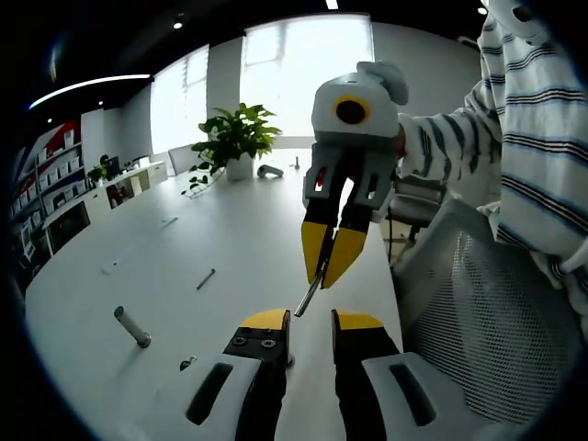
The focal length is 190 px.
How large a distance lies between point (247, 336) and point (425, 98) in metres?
2.749

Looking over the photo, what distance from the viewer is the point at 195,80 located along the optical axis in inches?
86.30

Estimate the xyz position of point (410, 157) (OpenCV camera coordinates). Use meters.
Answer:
(0.129, -0.085, 0.210)

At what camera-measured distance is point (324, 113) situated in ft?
0.455

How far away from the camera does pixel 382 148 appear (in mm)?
155

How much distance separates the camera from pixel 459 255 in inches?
8.29

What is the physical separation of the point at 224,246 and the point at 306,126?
2.322m

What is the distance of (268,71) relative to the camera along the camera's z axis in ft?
6.517

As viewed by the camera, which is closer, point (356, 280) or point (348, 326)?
point (348, 326)

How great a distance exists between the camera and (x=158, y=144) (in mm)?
2846

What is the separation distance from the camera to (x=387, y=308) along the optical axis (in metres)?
0.240

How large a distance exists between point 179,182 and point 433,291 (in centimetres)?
117.9

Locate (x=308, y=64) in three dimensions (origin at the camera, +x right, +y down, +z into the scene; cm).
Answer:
(0.9, -205.7, 188.1)

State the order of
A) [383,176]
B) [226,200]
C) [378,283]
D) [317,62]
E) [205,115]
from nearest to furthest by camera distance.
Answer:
[383,176] → [378,283] → [226,200] → [317,62] → [205,115]

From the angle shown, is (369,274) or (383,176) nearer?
(383,176)

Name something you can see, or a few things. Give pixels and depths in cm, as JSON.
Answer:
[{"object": "loose cotter pin", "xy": [207, 278], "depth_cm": 28.7}]

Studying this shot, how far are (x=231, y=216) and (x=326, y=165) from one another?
0.405 meters

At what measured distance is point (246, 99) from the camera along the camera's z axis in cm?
221.1
